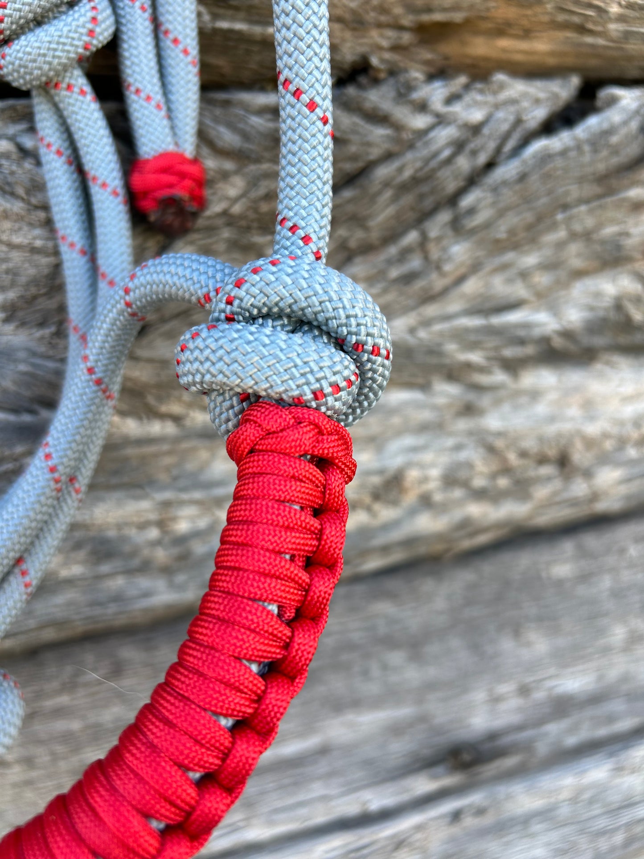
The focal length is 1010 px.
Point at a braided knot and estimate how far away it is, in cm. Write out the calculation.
Location: (287, 343)
Opposite edges: (177, 350), (388, 338)
Span in the image = √((388 - 177)² + (350 - 338)²) = 211 px
Actual span ≈ 2.6 cm
Depth = focal length · actual span / span in the image = 1010 · 2.6 / 211 = 12.4 cm
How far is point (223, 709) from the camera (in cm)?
11.5
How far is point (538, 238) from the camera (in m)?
0.180
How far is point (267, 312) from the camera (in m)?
0.125
